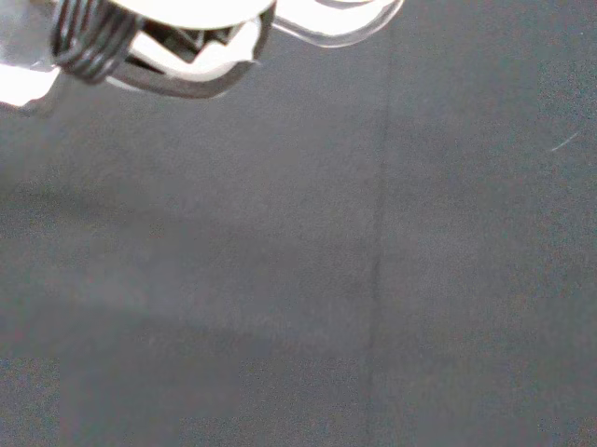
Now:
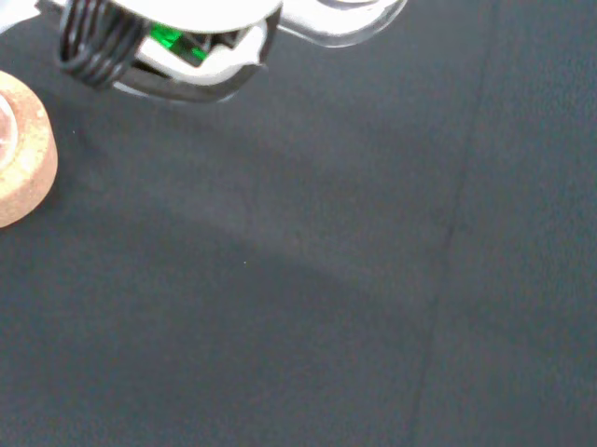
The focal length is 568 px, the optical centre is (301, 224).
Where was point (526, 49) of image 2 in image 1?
[431, 72]
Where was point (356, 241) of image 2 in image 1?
[273, 306]
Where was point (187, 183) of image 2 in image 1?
[76, 281]
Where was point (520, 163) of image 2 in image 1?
[441, 188]
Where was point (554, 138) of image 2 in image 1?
[475, 155]
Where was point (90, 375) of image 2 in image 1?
out of view
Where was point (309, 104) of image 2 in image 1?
[205, 171]
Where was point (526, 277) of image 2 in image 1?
[467, 309]
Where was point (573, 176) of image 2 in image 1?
[501, 191]
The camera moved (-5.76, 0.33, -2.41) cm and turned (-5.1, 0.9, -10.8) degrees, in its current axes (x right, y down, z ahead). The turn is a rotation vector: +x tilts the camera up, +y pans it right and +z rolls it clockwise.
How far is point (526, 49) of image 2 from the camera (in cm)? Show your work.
Match in image 1: (431, 72)
Lens distortion: small
With the camera's turn undone = (431, 72) rotated by (5.1, -0.9, 10.8) degrees = (457, 45)
Parallax in x = 457 - 526 = -69 px
Pixels from centre = 457 - 301 = 156 px
Depth = (focal length * move right - pixels from centre * move ahead) / parallax = (568 * (-5.76) - 156 * (-2.41)) / (-69) = (-3271.68 - (-375.96)) / (-69) = -2895.72 / (-69) = 42.0 cm
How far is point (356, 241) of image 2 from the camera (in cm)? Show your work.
Match in image 1: (273, 306)
Lens distortion: small
With the camera's turn undone = (273, 306) rotated by (5.1, -0.9, 10.8) degrees = (254, 248)
Parallax in x = 254 - 356 = -102 px
Pixels from centre = 254 - 301 = -47 px
Depth = (focal length * move right - pixels from centre * move ahead) / parallax = (568 * (-5.76) - (-47) * (-2.41)) / (-102) = (-3271.68 - 113.27) / (-102) = -3384.95 / (-102) = 33.2 cm
